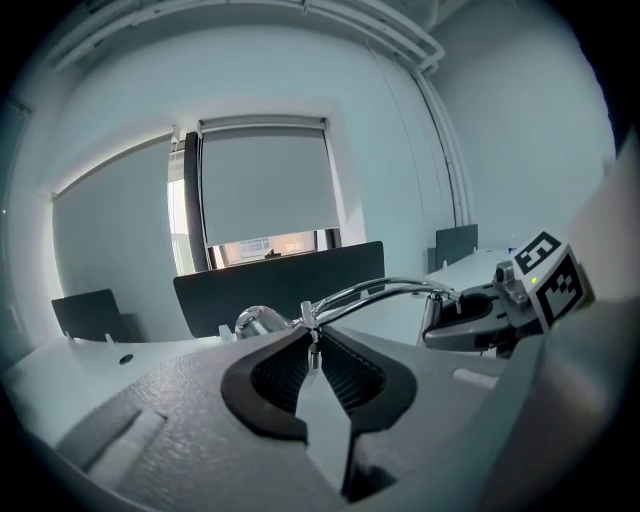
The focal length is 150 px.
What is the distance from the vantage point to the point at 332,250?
1.807ft

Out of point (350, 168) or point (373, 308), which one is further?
point (350, 168)

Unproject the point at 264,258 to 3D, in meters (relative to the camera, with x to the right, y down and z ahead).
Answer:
(-0.392, 0.029, 1.058)

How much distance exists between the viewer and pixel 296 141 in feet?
2.428

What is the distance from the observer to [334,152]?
773 millimetres

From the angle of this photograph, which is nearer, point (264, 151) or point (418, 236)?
point (264, 151)

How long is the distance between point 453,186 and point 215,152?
5.765ft

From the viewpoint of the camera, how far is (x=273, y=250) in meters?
1.078

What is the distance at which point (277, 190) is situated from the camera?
0.728 metres

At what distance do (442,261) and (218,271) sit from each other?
115.9 cm

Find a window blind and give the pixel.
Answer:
(265, 184)

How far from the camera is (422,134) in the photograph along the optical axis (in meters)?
0.855

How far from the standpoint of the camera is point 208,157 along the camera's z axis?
23.41 inches

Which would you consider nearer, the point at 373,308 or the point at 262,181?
the point at 373,308

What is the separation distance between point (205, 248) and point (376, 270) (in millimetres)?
802

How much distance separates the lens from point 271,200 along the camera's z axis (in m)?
0.722

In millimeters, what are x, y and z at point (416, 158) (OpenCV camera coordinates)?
(666, -655, 820)

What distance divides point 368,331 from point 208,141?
1.137 m
